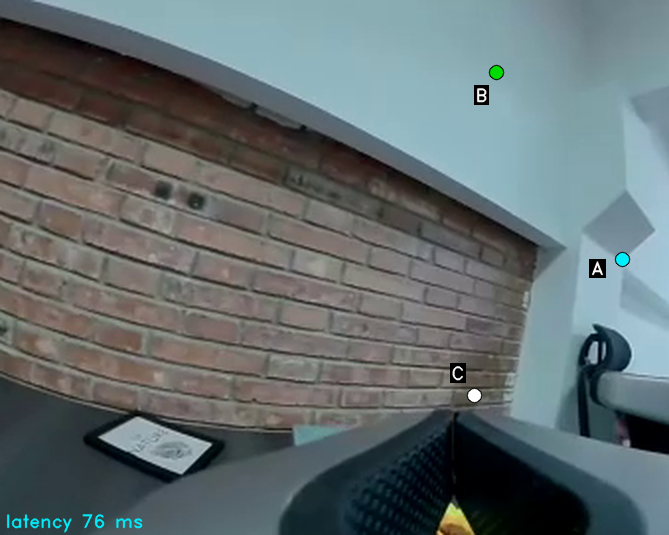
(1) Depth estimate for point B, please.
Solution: 71.6 centimetres.
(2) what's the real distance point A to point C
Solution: 89.8 centimetres.
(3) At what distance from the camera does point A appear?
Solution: 86.2 centimetres.
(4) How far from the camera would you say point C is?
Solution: 83.5 centimetres.
